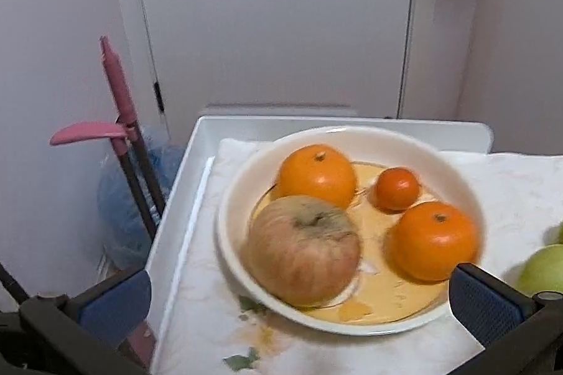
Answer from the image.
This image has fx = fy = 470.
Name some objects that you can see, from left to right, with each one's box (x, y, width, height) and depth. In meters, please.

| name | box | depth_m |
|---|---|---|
| pink long-handled tool | [50, 122, 107, 118] | 0.542 |
| blue plastic bag | [97, 127, 87, 145] | 0.953 |
| pink long-handled tool | [100, 36, 65, 179] | 0.480 |
| white round plate | [215, 126, 271, 210] | 0.404 |
| brown round fruit | [246, 195, 115, 112] | 0.263 |
| brown round fruit | [274, 144, 83, 65] | 0.338 |
| small orange tomato | [372, 167, 49, 45] | 0.355 |
| brown round fruit | [387, 201, 93, 81] | 0.296 |

